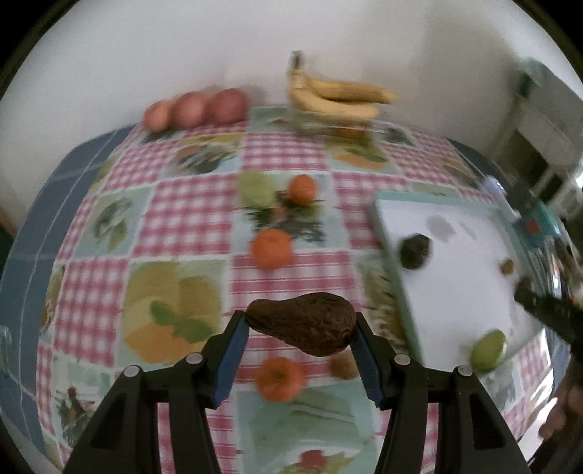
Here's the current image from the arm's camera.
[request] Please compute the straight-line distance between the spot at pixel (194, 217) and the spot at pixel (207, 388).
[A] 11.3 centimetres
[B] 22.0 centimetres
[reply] [B]
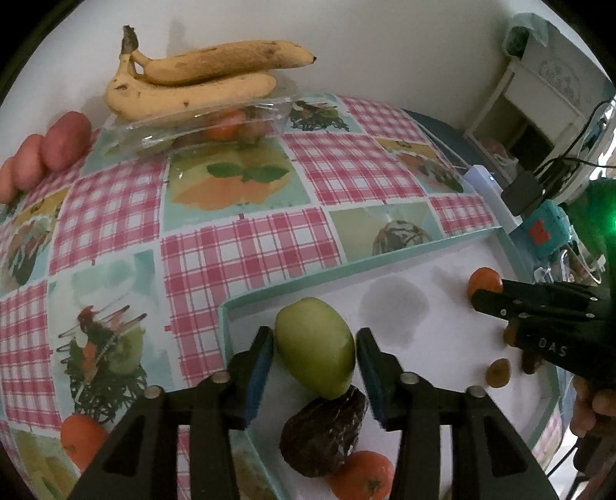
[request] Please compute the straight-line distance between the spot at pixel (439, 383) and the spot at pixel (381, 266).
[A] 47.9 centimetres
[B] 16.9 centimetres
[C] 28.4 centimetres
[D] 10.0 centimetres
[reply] [D]
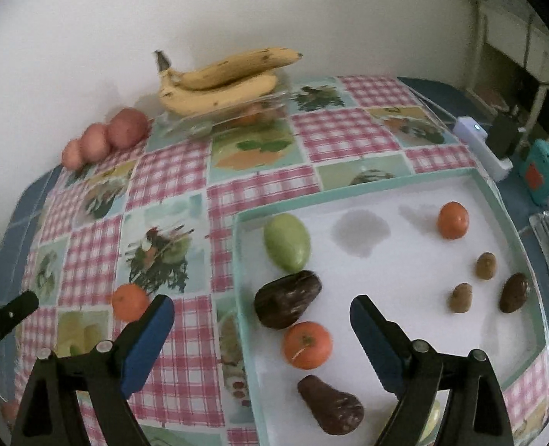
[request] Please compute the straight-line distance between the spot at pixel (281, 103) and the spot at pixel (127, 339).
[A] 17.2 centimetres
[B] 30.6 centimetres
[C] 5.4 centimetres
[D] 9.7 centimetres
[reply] [B]
